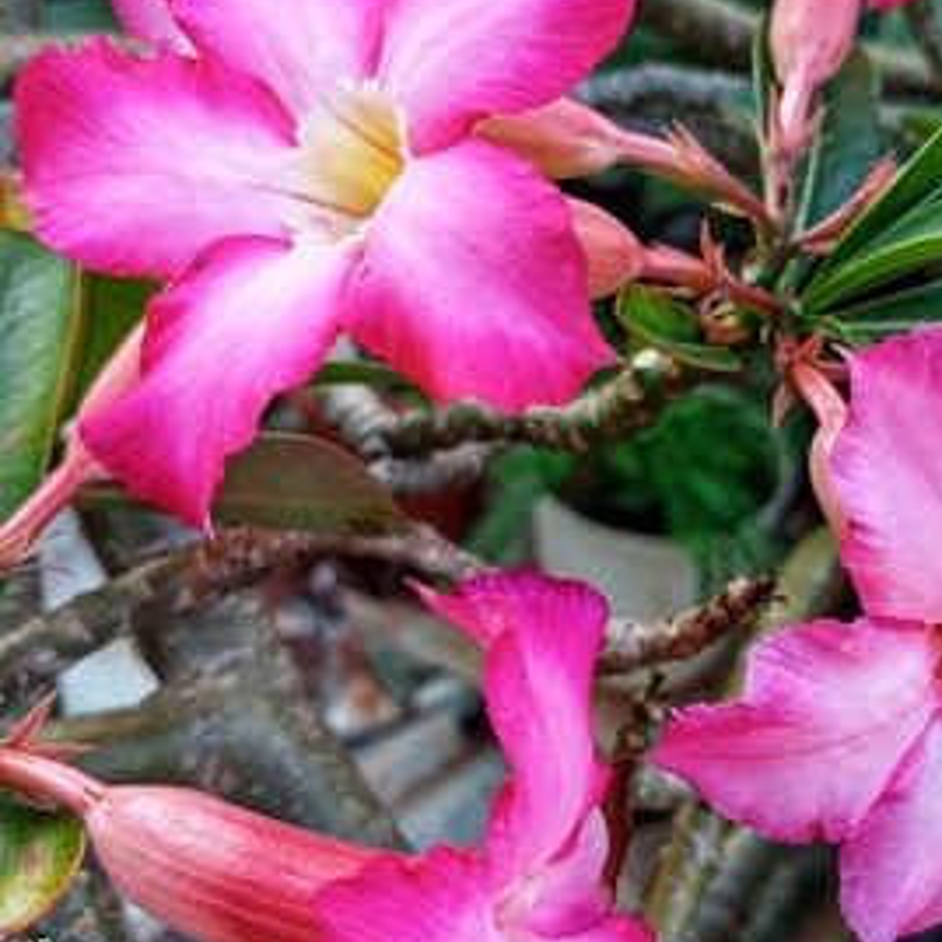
Q1. will need to grip the yellow flower center @ <348, 155>, how wide is it
(A) 1.1 centimeters
(B) 2.3 centimeters
(C) 10.1 centimeters
(D) 4.9 centimeters
A1. A

